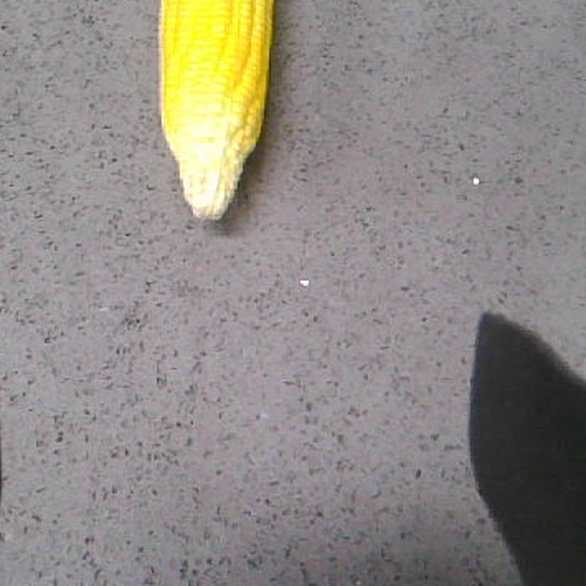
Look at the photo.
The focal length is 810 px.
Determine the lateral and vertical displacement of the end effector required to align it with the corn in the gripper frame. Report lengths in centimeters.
left by 0.7cm and up by 1.3cm

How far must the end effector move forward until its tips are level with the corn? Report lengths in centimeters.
23.3cm

